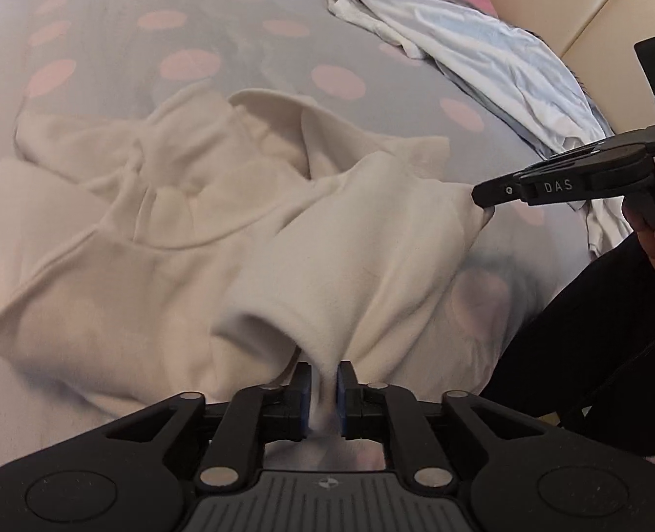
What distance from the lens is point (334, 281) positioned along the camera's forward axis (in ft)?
0.527

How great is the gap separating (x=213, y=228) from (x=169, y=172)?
0.051 meters

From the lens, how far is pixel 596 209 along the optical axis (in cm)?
43.7

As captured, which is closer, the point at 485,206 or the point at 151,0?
the point at 485,206

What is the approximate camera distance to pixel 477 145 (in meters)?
0.428

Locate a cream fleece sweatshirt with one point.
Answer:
(139,232)

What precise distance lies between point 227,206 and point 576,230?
46.6 cm

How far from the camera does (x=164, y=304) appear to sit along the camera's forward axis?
6.88 inches

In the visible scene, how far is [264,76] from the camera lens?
1.214ft

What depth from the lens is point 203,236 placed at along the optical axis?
195mm

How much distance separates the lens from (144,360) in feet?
0.526

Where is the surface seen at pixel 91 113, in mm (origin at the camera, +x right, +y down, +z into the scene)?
(-226, -150, 277)

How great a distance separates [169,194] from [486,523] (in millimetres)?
217

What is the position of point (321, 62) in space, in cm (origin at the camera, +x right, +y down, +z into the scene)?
(-0.8, -26.3, 41.9)

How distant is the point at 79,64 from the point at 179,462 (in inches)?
17.72

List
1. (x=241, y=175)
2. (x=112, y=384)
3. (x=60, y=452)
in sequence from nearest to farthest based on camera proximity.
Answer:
1. (x=60, y=452)
2. (x=112, y=384)
3. (x=241, y=175)

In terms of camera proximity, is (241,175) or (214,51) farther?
(214,51)

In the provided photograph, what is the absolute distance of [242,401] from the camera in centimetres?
9.2
